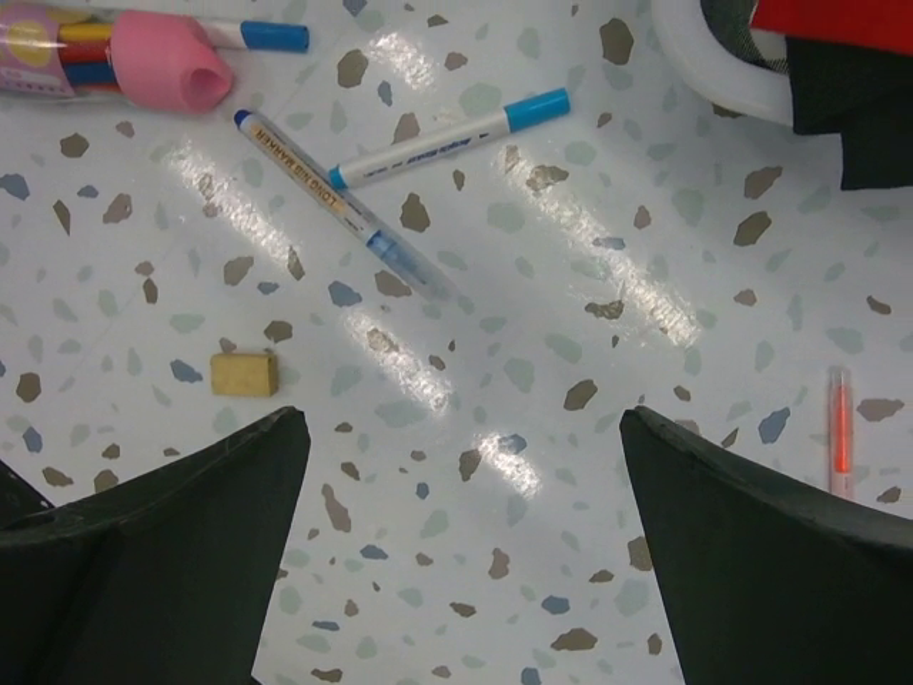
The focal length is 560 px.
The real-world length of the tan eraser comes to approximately 3.6 cm.
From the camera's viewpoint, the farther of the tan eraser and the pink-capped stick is the tan eraser.
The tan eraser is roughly 2.4 cm across.
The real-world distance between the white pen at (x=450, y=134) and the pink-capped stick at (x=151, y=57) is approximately 13.6 cm.
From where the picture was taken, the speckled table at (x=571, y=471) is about 30.7 cm away.
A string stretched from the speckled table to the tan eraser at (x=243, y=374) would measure 18.5 cm.
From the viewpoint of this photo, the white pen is 27.5 cm away.
